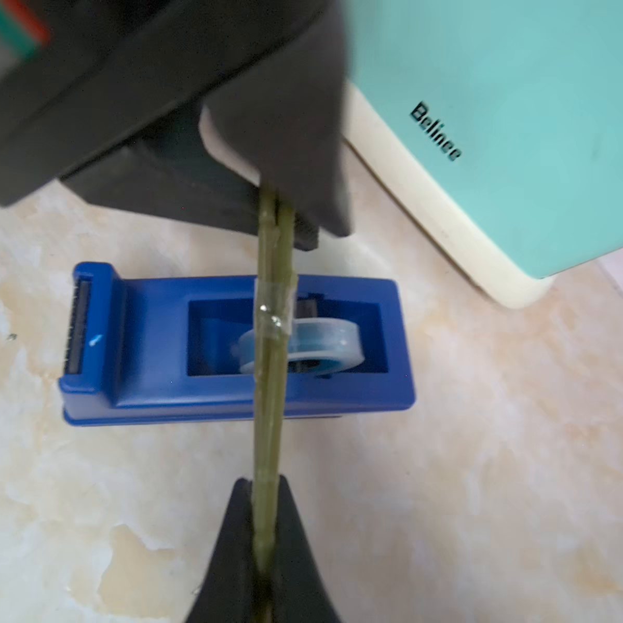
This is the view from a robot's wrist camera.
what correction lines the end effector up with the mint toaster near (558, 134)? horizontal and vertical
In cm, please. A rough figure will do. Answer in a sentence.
To face the mint toaster near (558, 134) head-on, the hand should translate 16 cm to the right and 8 cm up.
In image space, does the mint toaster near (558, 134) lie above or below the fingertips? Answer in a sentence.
The mint toaster near (558, 134) appears above the fingertips in the image.
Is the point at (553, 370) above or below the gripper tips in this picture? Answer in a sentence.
In the picture, the point at (553, 370) is above the gripper tips.
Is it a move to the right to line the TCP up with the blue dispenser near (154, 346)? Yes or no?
No
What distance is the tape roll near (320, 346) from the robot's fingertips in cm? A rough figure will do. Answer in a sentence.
The gap from the gripper tips to the tape roll near (320, 346) is around 6 cm.
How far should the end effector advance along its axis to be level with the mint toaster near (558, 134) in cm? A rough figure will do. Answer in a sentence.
Looking down the gripper's axis, the fingertips are behind the mint toaster near (558, 134) by 15 cm.
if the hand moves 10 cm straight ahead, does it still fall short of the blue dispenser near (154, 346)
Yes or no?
No
